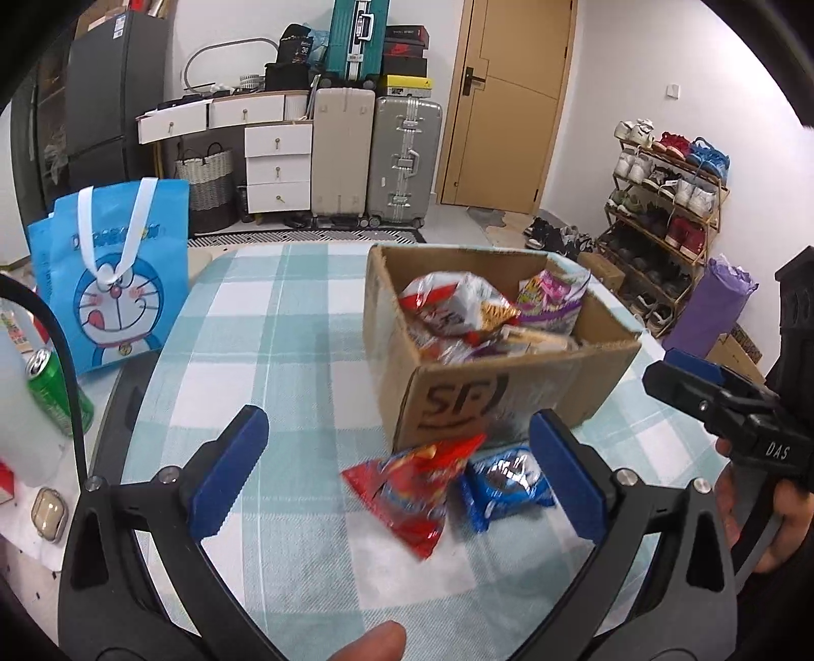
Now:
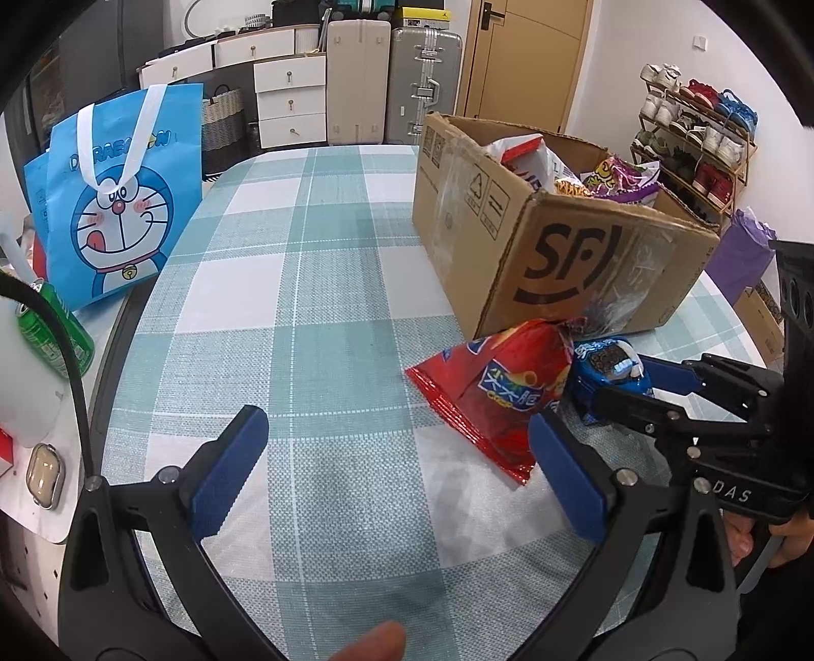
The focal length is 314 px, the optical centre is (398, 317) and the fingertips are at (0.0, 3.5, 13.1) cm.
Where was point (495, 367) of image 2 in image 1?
[390, 484]
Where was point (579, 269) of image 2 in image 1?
[471, 405]
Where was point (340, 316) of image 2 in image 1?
[296, 424]
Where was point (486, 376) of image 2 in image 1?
[385, 488]
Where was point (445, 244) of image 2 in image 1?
[378, 371]
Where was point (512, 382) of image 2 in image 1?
[399, 496]
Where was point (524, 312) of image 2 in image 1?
[430, 434]
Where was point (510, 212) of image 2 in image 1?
[405, 374]
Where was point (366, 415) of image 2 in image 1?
[311, 501]
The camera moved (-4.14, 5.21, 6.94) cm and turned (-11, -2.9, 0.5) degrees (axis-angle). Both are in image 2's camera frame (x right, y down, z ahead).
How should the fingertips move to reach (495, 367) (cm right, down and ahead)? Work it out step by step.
Match in image 1: (390, 484)
Lens distortion: significant, but it mostly cancels in the depth
Corrected for the turn = (390, 484) rotated by (11, 2.9, -0.5) degrees = (407, 413)
Disparity in x = 407 - 495 = -88 px
Pixels from centre = 407 - 398 = 9 px
Depth = (focal length × move right - pixels from centre × move ahead) / disparity = (314 × (-4.14) - 9 × 6.94) / (-88) = (-1299.96 - 62.46) / (-88) = -1362.42 / (-88) = 15.5 cm
Right of the camera ≈ 5.0 cm
Down from the camera ≈ 2.6 cm
From the fingertips = (right, down, depth) - fingertips = (5.0, 2.6, 15.5) - (0.0, 3.5, 13.1) = (5.0, -0.9, 2.4) cm
Between the fingers? no
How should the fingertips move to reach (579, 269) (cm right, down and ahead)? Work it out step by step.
Match in image 1: (471, 405)
Lens distortion: too large to triangulate
Depth ≈ 16.6 cm
Right of the camera ≈ 11.0 cm
Down from the camera ≈ -3.0 cm
From the fingertips = (right, down, depth) - fingertips = (11.0, -3.0, 16.6) - (0.0, 3.5, 13.1) = (11.0, -6.5, 3.5) cm
Between the fingers? no
